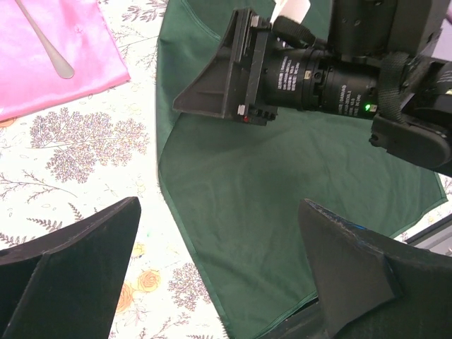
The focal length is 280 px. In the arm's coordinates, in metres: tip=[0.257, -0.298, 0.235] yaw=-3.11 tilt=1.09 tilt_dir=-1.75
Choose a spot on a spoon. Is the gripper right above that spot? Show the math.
Spoon: at (44, 42)
Where the gripper would land: (158, 213)
Gap right in the image ≈ -0.142 m
Gap up in the image ≈ 0.197 m
Image right, in the arm's axes = (cos(yaw), sin(yaw)) = (cos(-3.11), sin(-3.11)) = (-1.000, -0.032)
Image up, in the arm's axes = (-sin(yaw), cos(yaw)) = (0.032, -1.000)
Move = gap right × image right + gap up × image up = -0.142 × (-1.000, -0.032) + 0.197 × (0.032, -1.000) = (0.148, -0.192) m
New position = tip + move = (0.257, -0.298) + (0.148, -0.192) = (0.405, -0.490) m
Length of the move = √(0.148² + (-0.192)²) = 0.242 m
Lined up (within 0.02 m)? 0.242 ≥ 0.02, so no
